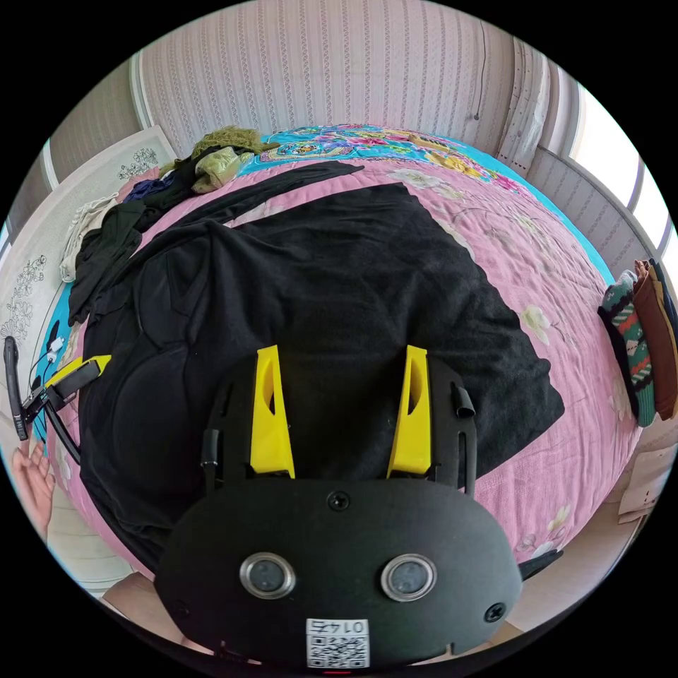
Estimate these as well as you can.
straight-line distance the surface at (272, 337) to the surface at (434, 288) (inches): 8.0
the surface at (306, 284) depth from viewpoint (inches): 9.4
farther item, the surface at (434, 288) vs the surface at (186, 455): surface at (434, 288)
